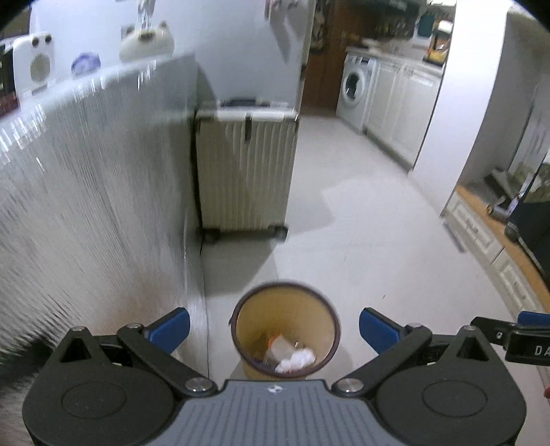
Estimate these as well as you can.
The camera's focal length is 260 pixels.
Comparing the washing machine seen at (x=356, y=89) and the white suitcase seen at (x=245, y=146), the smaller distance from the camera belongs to the white suitcase.
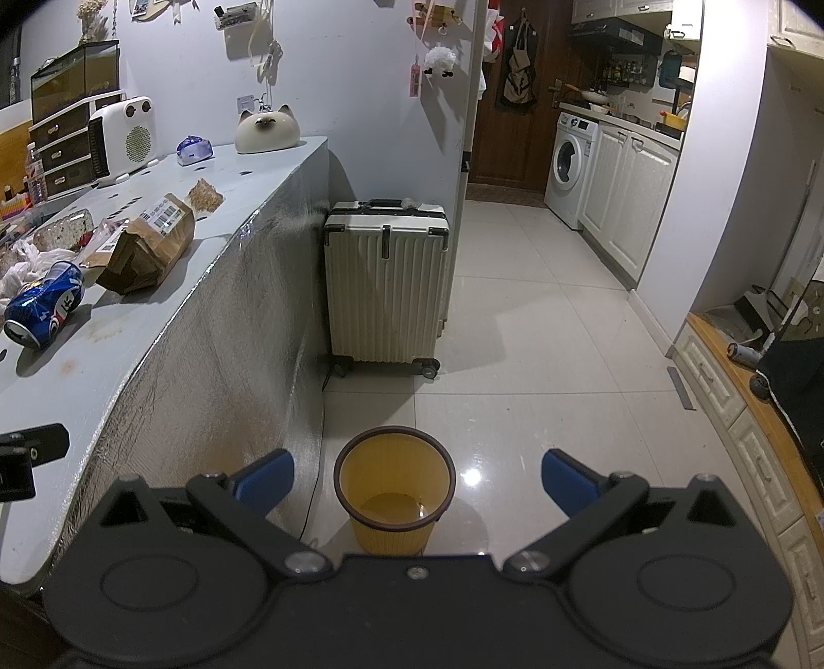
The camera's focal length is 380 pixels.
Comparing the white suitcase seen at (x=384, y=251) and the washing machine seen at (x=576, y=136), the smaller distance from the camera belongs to the white suitcase.
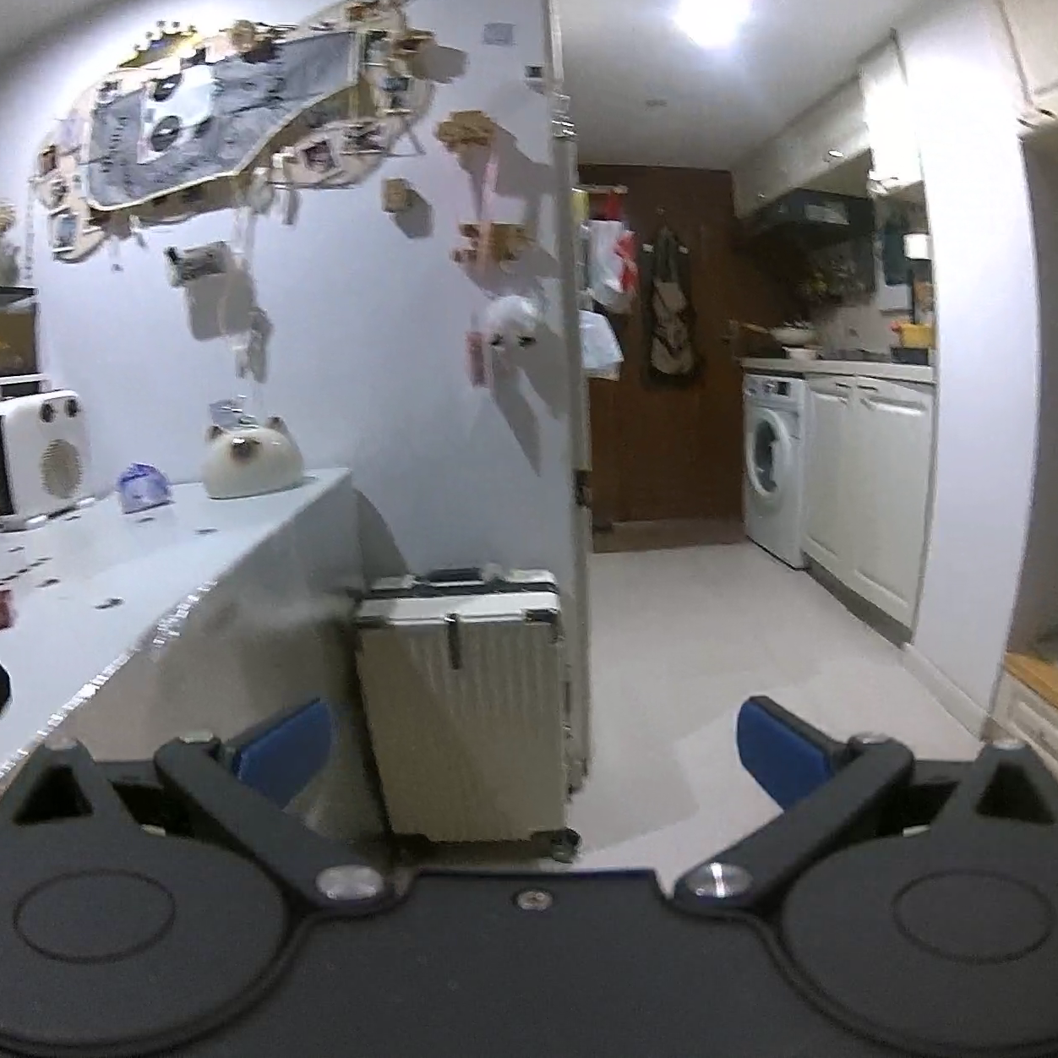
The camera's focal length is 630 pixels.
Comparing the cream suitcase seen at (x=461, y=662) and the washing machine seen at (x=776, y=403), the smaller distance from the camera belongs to the cream suitcase.
